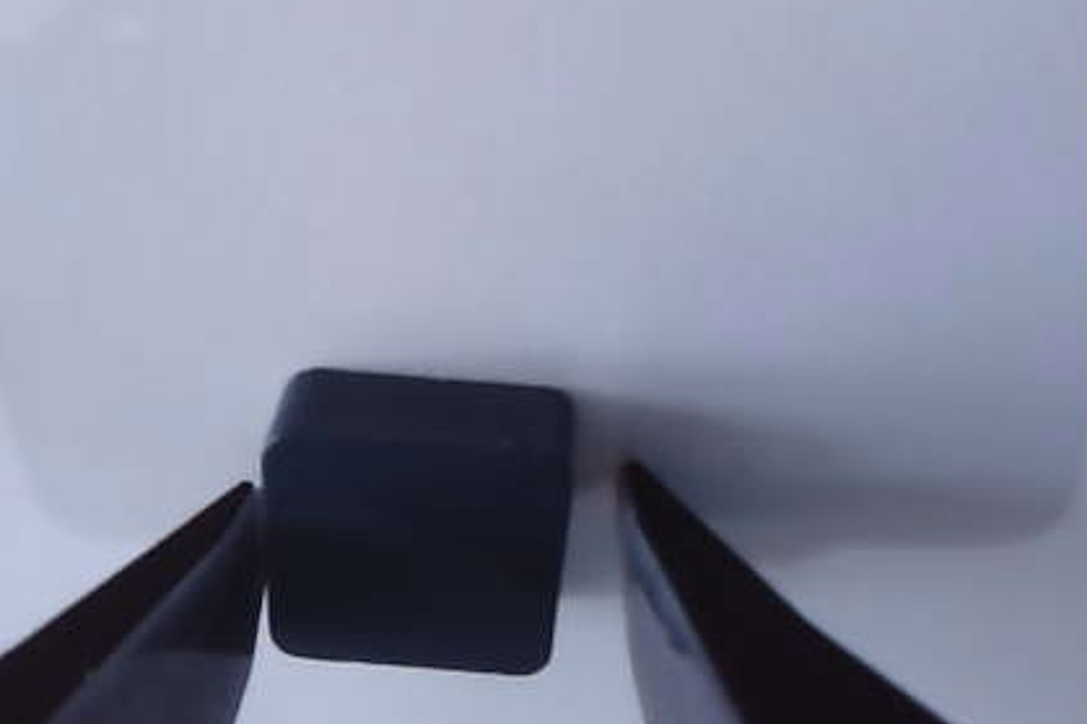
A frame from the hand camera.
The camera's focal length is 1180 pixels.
Planning a pinch grasp on the cube at [418, 515]: how wide is it? Reply in plain English. The real-world width of the cube at [418, 515] is close to 3.0 cm.
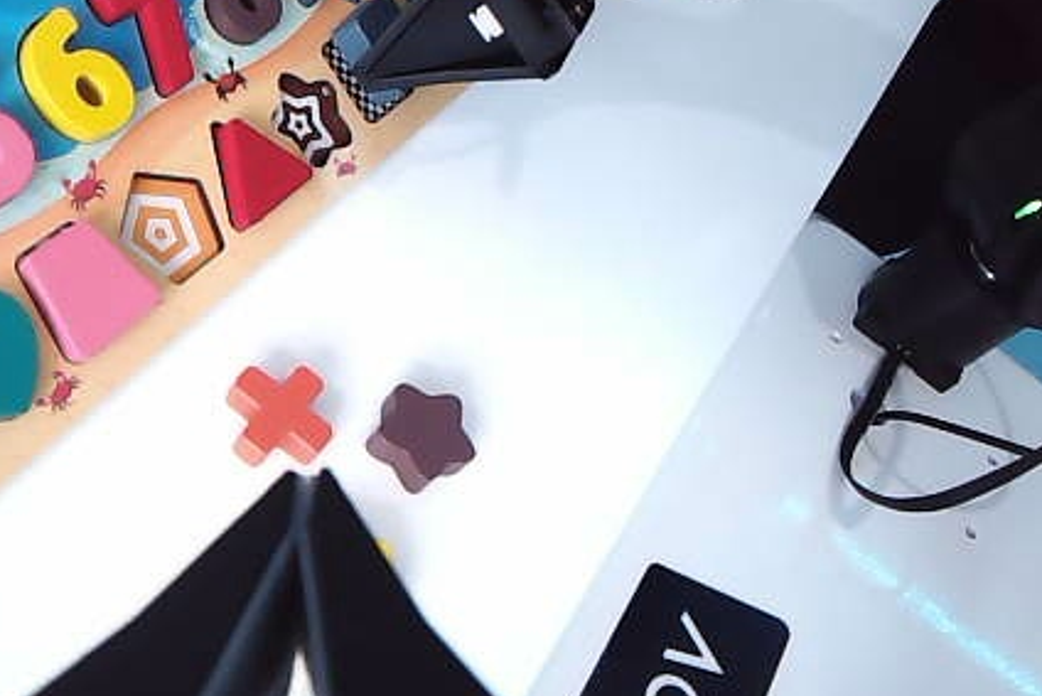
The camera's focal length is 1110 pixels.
Planning a pinch grasp on the dark brown star block at [421, 436]: how wide is it? Reply in plain English. The real-world width of the dark brown star block at [421, 436] is close to 3.8 cm.
